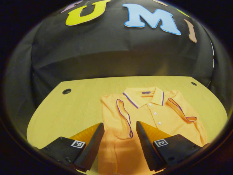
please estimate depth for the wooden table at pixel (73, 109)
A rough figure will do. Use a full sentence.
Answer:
The distance between the lens and the wooden table at pixel (73, 109) is 244 millimetres.
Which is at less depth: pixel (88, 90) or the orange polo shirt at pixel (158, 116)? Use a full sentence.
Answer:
Of pixel (88, 90) and the orange polo shirt at pixel (158, 116), the camera is closer to the orange polo shirt at pixel (158, 116).
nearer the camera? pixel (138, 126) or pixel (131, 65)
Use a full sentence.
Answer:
Between pixel (138, 126) and pixel (131, 65), the one that comes first in depth is pixel (138, 126).
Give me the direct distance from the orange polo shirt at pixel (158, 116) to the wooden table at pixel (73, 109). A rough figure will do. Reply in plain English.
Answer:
Straight-line distance, the orange polo shirt at pixel (158, 116) to the wooden table at pixel (73, 109): 292 millimetres.
